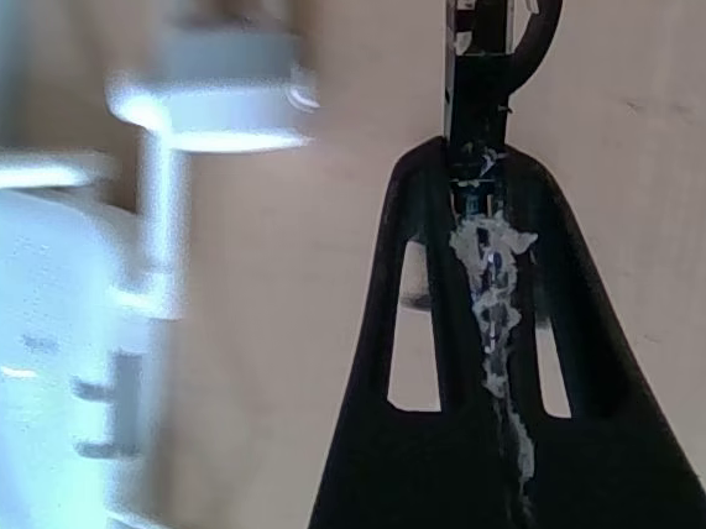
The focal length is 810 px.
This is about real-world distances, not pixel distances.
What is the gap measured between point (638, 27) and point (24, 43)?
0.342m

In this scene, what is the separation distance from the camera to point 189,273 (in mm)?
415

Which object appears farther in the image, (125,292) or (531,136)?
(125,292)

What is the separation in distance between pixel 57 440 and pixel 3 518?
0.080 meters

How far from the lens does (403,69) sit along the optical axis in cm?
32.8

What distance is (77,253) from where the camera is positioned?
16.14 inches

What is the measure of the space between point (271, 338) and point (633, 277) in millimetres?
178

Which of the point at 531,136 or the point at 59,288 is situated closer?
the point at 531,136

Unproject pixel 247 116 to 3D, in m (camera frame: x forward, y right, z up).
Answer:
(0.323, -0.042, 0.060)

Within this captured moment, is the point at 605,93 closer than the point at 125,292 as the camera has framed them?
Yes

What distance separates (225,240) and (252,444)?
10.4 cm

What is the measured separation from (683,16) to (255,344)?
0.804 ft

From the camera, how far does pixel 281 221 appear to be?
1.237 feet

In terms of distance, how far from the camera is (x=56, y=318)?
16.76 inches

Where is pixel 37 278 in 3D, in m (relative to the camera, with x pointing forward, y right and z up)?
(0.427, -0.164, -0.007)

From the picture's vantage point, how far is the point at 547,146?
300 mm

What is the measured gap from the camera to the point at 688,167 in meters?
0.274

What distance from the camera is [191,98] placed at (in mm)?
319

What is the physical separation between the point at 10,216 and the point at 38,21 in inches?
4.37

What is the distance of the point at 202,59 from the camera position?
31.7 cm

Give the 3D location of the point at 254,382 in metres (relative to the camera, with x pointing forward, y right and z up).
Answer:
(0.404, -0.049, -0.058)
